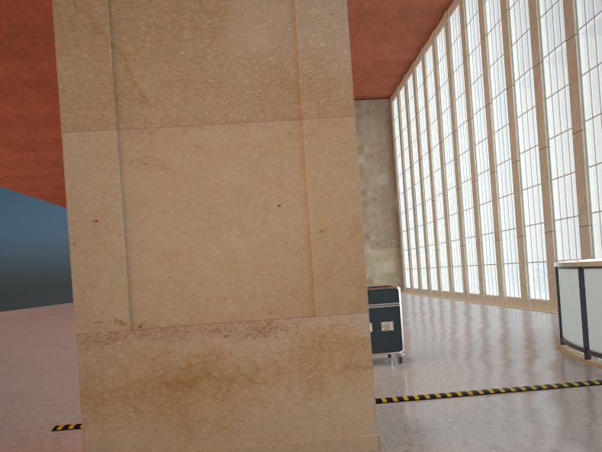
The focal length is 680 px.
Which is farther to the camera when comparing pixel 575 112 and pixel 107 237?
pixel 575 112

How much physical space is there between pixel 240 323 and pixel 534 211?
25.4 m

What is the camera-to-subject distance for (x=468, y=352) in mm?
14086

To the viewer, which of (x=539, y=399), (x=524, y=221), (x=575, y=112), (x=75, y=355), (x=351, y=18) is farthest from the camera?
(x=351, y=18)

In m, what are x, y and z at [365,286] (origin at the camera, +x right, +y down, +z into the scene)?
(0.67, 0.64, 7.05)

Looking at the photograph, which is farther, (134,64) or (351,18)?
(351,18)

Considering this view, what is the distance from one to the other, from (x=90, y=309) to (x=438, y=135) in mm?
41419

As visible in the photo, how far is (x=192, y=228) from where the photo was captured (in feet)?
23.2

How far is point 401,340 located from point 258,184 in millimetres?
7046

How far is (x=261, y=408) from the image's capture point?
6.92m

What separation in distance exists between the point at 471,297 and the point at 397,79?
23.1 metres

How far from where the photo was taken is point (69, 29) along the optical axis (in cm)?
714

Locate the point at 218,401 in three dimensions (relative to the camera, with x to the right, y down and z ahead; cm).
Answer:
(-85, 182, 690)

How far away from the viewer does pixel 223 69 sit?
720 centimetres

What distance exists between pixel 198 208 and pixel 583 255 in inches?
842

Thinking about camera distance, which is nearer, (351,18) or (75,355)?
(75,355)

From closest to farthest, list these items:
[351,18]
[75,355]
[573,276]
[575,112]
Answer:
[573,276], [75,355], [575,112], [351,18]

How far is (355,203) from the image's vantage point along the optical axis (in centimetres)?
711

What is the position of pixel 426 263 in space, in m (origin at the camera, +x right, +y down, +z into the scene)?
(9.57, 2.89, 51.29)

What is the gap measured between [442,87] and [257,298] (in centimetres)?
3989

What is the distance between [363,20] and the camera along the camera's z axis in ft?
140

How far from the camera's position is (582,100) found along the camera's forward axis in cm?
2477

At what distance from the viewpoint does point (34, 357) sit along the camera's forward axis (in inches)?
790
